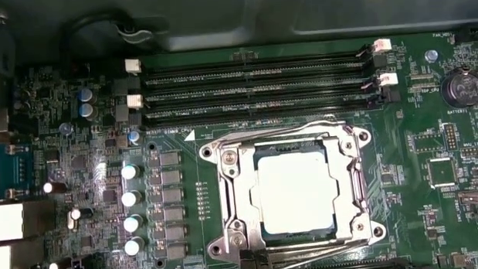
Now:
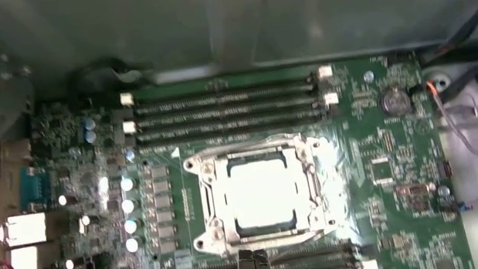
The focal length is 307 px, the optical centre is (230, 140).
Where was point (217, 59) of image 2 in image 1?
[248, 24]
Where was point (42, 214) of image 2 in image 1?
[20, 205]
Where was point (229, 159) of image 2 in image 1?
[256, 148]
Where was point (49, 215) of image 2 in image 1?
[30, 205]
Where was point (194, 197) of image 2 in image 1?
[211, 192]
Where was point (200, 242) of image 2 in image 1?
[215, 248]
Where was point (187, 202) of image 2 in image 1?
[202, 197]
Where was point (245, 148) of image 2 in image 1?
[277, 136]
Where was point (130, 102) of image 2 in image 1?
[137, 69]
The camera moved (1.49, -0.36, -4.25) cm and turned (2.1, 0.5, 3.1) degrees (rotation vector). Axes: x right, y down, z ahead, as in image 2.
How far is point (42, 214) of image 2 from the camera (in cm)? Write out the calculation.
Match in image 1: (20, 205)
Lens distortion: small
Corrected for the turn = (20, 205) rotated by (-2.1, -0.5, -3.1) degrees = (18, 229)
Disparity in x = 18 - 42 = -24 px
Pixels from centre = 18 - 230 = -212 px
Depth = (focal length * move right - pixels from centre * move ahead) / disparity = (307 * 1.49 - (-212) * (-4.25)) / (-24) = (457.43 - 901) / (-24) = -443.57 / (-24) = 18.5 cm
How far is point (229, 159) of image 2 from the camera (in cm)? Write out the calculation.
Match in image 1: (256, 148)
Lens distortion: small
Corrected for the turn = (256, 148) rotated by (-2.1, -0.5, -3.1) degrees = (254, 158)
Disparity in x = 254 - 229 = 25 px
Pixels from centre = 254 - 230 = 24 px
Depth = (focal length * move right - pixels from centre * move ahead) / disparity = (307 * 1.49 - 24 * (-4.25)) / 25 = (457.43 - (-102)) / 25 = 559.43 / 25 = 22.4 cm
